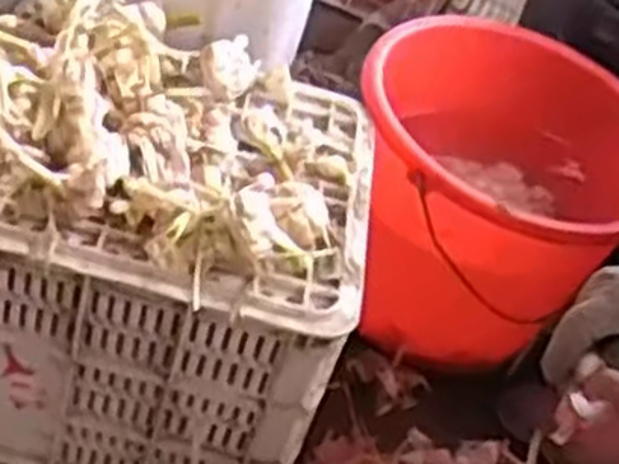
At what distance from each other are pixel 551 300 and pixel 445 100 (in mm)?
284

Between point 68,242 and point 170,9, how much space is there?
298 millimetres

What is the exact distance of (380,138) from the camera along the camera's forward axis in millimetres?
1048

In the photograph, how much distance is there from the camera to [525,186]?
1.267 m

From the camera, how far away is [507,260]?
3.490 ft

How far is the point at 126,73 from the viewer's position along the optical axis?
37.42 inches

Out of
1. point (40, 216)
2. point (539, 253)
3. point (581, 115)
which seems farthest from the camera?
point (581, 115)

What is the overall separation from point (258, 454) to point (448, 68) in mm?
521

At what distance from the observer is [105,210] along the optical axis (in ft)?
2.824

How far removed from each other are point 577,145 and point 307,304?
18.67 inches

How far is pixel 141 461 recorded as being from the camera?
0.980 meters

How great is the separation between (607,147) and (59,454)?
0.652 meters

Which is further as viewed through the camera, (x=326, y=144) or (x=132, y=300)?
(x=326, y=144)

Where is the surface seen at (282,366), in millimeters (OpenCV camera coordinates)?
(-23, 110, 883)

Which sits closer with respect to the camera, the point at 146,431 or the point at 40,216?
the point at 40,216

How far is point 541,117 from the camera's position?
121.5 cm

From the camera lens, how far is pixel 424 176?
103.1 cm

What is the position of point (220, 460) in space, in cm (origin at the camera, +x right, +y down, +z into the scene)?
(-8.0, 20.4, 96.2)

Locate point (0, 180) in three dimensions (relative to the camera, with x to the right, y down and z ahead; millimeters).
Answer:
(-247, -41, 849)

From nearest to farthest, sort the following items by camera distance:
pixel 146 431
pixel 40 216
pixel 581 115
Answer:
pixel 40 216, pixel 146 431, pixel 581 115

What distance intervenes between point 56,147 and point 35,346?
17.0 centimetres

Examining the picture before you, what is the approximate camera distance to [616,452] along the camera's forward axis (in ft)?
2.248

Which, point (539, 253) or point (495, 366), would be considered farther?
point (495, 366)
